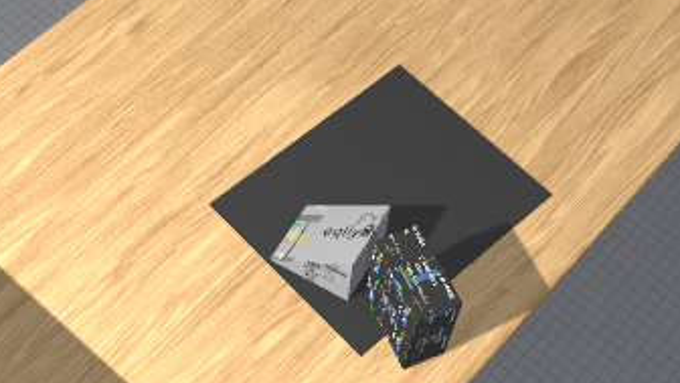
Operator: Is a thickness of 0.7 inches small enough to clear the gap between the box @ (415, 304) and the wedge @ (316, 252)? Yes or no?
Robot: no
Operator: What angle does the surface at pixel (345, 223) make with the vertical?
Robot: ~50 deg
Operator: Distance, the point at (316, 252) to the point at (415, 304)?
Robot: ~5.3 inches
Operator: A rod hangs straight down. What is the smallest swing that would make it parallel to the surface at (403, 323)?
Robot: ~0 deg
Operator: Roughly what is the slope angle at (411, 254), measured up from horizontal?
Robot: ~0 deg
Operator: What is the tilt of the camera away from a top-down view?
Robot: ~32 deg
